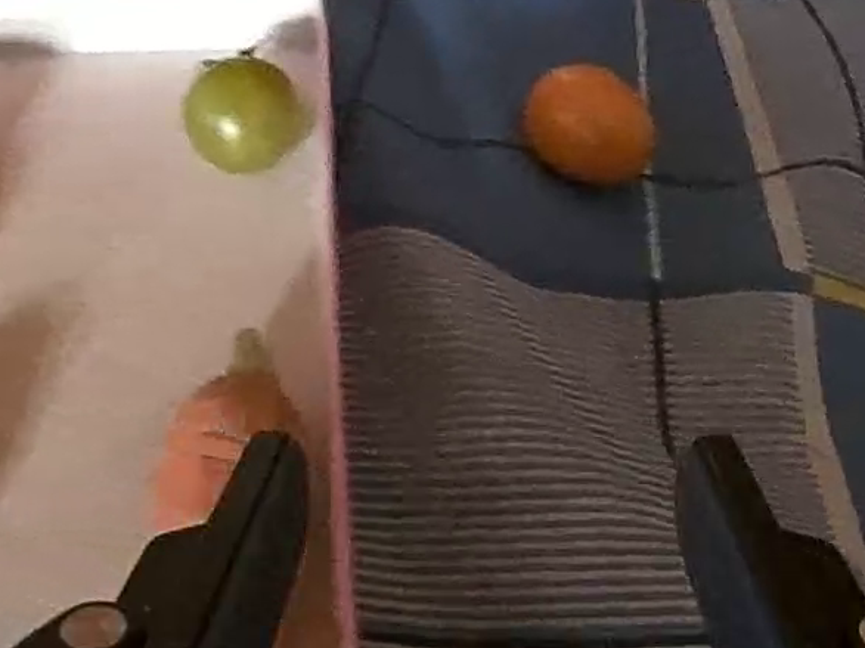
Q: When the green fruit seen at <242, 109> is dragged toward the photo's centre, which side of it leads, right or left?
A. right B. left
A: A.
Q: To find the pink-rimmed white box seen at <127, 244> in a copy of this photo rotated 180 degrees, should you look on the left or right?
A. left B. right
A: B.
